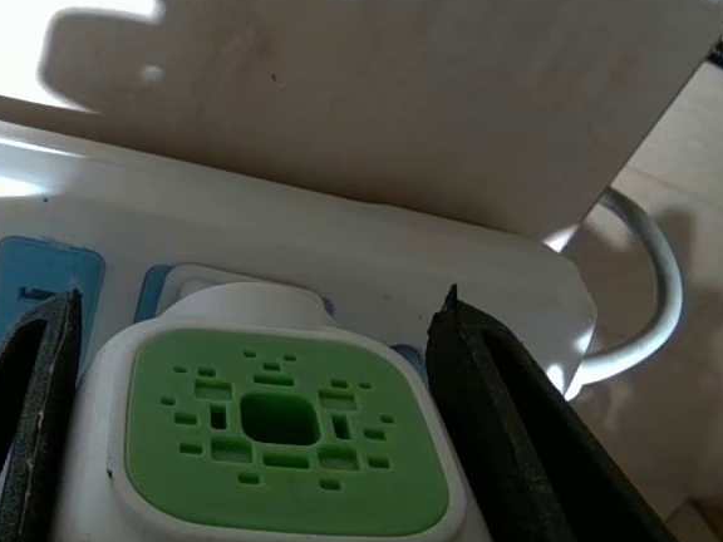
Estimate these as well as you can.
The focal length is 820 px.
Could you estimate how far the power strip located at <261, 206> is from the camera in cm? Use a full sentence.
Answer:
The distance between the lens and the power strip located at <261, 206> is 16.3 cm.
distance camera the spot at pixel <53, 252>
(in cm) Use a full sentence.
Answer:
The estimated depth of the spot at pixel <53, 252> from the camera is 15.2 cm.
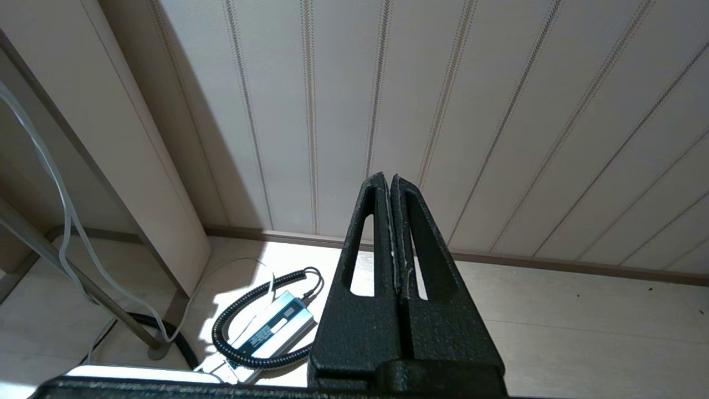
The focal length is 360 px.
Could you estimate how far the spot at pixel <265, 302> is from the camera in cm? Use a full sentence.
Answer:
The distance between the lens and the spot at pixel <265, 302> is 69.0 cm.
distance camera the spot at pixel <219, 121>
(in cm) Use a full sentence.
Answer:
The estimated depth of the spot at pixel <219, 121> from the camera is 57.0 cm.
